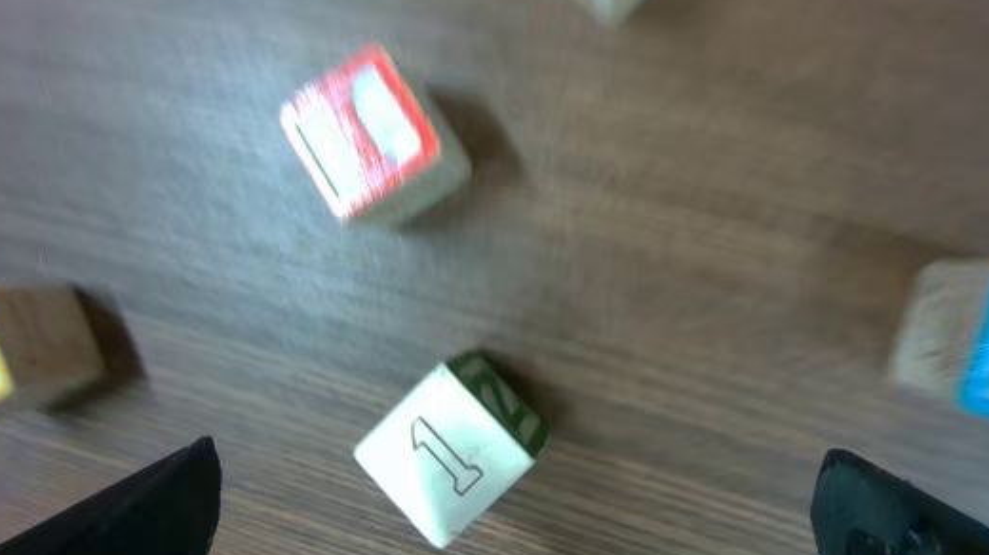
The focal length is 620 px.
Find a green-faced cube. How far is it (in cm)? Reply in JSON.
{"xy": [449, 451], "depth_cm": 13.4}
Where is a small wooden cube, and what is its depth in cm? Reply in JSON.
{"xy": [4, 343], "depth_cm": 15.6}
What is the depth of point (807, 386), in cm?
15.1
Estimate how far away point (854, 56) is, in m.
0.151
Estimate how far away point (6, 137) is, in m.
0.189
